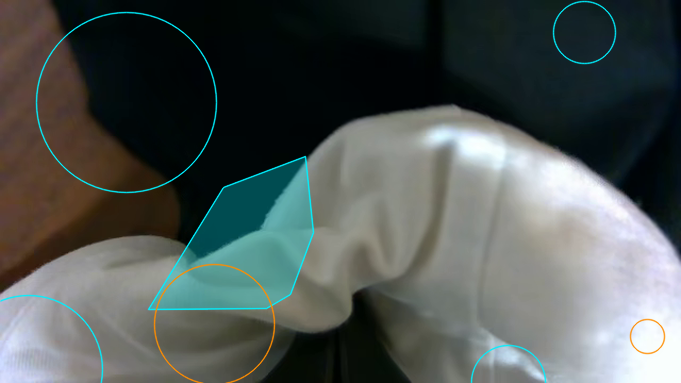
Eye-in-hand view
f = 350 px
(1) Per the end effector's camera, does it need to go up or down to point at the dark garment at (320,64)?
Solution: up
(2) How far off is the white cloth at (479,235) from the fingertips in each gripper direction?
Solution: right: 4.1cm; up: 1.9cm; forward: 1.3cm
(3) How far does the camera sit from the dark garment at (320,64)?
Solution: 10.1cm
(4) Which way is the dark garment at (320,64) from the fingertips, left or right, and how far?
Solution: left: 0.5cm
